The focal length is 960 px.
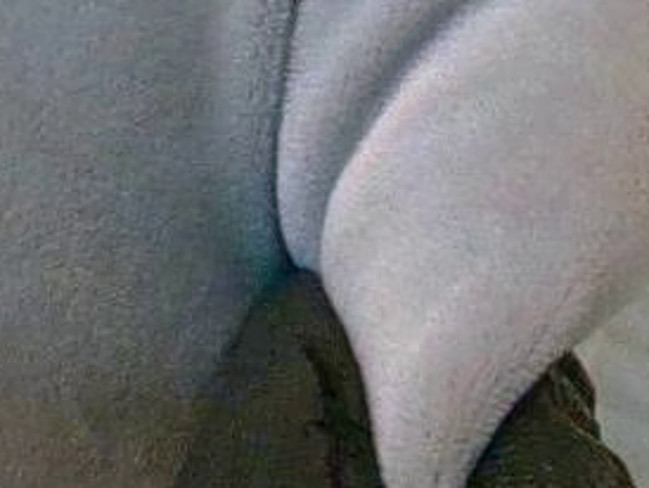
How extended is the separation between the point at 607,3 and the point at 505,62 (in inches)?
0.55

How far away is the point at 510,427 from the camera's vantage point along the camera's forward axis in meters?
0.070

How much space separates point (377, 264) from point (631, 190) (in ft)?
0.071

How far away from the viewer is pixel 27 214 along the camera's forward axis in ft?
0.277

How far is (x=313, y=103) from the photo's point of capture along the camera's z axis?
3.45 inches

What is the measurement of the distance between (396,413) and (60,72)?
4.5 centimetres

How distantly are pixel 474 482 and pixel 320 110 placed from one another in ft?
0.120

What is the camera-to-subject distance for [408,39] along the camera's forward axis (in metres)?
0.087

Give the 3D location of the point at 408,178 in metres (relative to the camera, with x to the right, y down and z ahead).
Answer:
(0.007, -0.005, 0.080)

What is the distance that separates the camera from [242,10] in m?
0.091

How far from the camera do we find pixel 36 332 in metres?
0.083

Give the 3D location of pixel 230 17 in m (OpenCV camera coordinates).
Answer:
(-0.009, -0.021, 0.091)

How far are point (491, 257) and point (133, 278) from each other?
34 mm

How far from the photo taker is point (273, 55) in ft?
0.299

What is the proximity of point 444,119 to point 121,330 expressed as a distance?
0.112ft

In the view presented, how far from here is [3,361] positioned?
0.265ft

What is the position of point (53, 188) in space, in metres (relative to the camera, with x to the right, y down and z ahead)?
(-0.025, -0.005, 0.086)

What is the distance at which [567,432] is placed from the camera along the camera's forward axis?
69 millimetres
